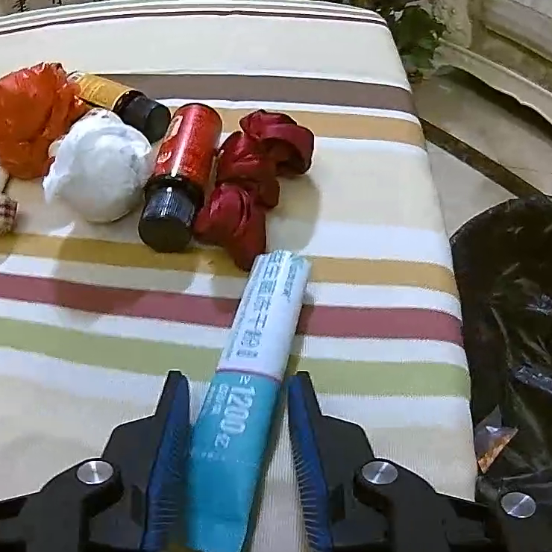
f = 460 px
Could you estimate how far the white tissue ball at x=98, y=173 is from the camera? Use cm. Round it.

The white tissue ball at x=98, y=173 sits about 15 cm away.

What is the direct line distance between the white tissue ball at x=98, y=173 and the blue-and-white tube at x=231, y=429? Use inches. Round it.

My estimate is 4 in.

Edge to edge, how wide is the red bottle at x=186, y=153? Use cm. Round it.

Looks like 2 cm.

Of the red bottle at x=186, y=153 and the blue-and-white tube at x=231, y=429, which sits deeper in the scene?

the red bottle

